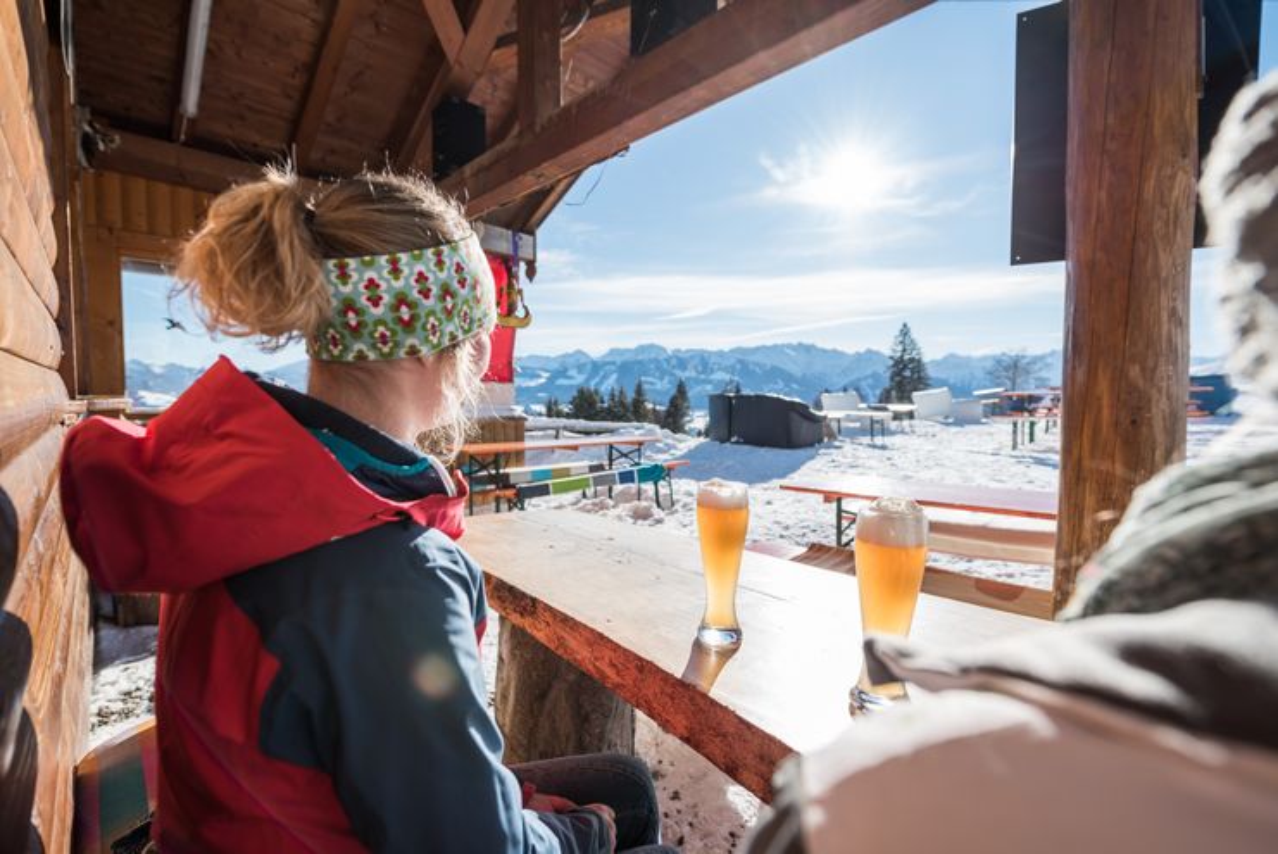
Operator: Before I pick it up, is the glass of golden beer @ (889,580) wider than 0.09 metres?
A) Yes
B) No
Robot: B
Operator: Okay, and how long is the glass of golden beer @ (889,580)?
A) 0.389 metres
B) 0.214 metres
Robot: B
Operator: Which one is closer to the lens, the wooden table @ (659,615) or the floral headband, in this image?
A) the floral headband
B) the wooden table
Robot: A
